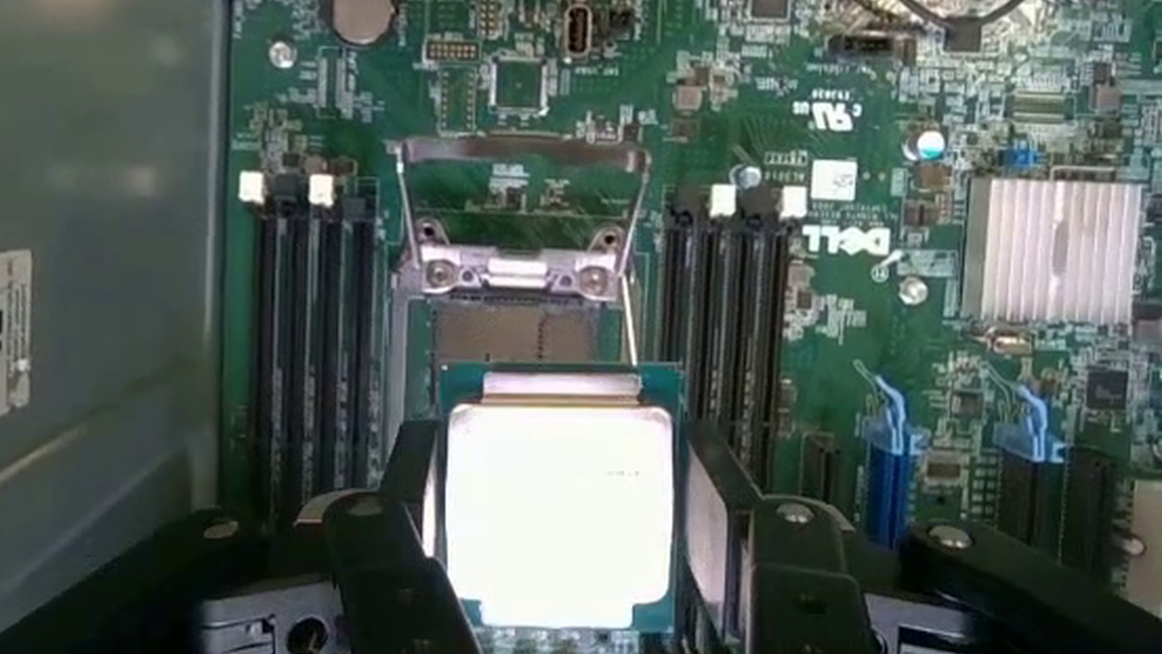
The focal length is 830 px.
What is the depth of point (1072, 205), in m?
0.23
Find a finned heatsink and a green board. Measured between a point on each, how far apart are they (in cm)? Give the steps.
Finned heatsink: pixel (1051, 244), depth ≈ 23.5 cm
Green board: pixel (753, 53), depth ≈ 24.6 cm
Offset across the image ≈ 10.0 cm
Depth offset = 24.6 - 23.5 = 1.1 cm
Distance = √(offset across the image² + depth offset²) = √(10.0² + 1.1²) = 10.1 cm
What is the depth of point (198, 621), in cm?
9.1
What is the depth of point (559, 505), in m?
0.14
